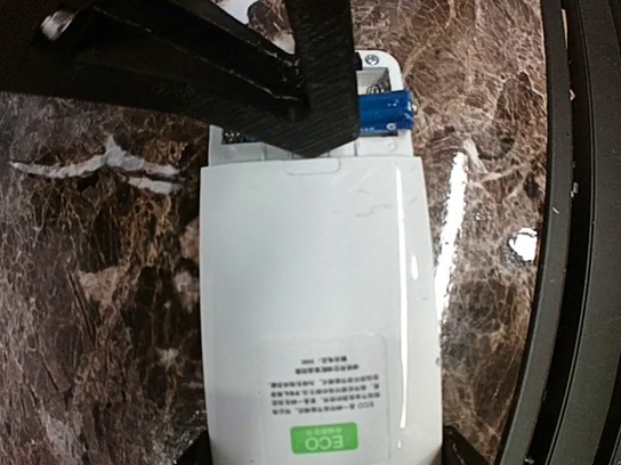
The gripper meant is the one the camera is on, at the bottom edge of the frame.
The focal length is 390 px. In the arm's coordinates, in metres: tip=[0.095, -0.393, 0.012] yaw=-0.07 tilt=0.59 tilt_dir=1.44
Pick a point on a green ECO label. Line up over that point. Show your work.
Green ECO label: at (322, 439)
Spot straight below the gripper: (330, 449)
Offset right in the picture ≈ -0.003 m
Offset up in the picture ≈ 0.008 m
Picture right, in the arm's axes = (cos(yaw), sin(yaw)) = (cos(-0.07), sin(-0.07)) = (0.998, -0.070)
Picture up, in the arm's axes = (-sin(yaw), cos(yaw)) = (0.070, 0.998)
Move = offset right · picture right + offset up · picture up = -0.003 · (0.998, -0.070) + 0.008 · (0.070, 0.998) = (-0.002, 0.008) m
Goal = tip + move = (0.095, -0.393) + (-0.002, 0.008) = (0.093, -0.385) m
Length of the move = √((-0.002)² + 0.008²) = 0.008 m
Lined up to begin with (within 0.02 m)? 0.008 < 0.02, so yes
